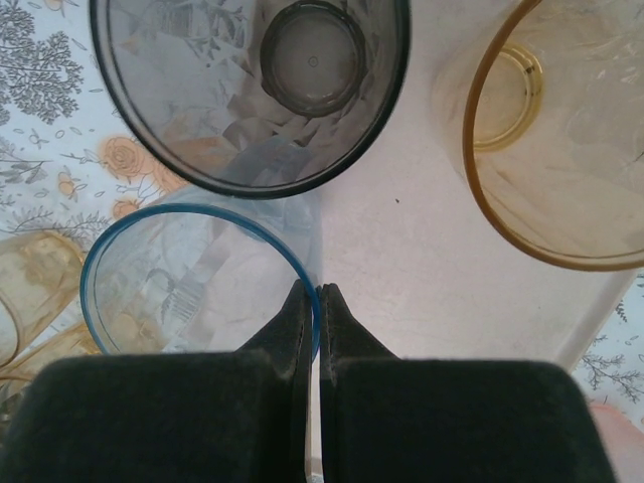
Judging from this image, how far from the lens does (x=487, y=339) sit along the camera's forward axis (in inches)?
11.28

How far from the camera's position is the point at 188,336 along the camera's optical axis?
168 mm

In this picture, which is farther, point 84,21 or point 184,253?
point 84,21

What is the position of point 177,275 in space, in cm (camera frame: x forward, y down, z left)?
(17.4, 1.6, 6.4)

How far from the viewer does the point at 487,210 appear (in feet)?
0.362

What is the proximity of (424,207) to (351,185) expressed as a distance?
0.049 m

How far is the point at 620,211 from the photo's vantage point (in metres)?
0.129

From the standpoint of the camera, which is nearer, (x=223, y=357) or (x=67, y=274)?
(x=223, y=357)

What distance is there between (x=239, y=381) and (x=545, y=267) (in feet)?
0.902

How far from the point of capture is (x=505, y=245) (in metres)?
0.258

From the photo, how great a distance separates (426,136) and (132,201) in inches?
7.99

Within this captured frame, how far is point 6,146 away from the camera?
27.0 centimetres

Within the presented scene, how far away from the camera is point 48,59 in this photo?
24.5 cm

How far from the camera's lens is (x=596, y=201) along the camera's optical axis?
14.0cm

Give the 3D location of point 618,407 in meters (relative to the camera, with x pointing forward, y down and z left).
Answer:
(0.302, 0.129, -0.227)

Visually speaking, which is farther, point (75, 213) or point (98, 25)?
point (75, 213)

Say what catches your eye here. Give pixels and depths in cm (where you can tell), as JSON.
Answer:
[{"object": "pale blue glass", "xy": [181, 292]}, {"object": "pink tray", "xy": [423, 252], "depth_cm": 26.6}]

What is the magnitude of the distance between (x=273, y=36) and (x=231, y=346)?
16.8cm
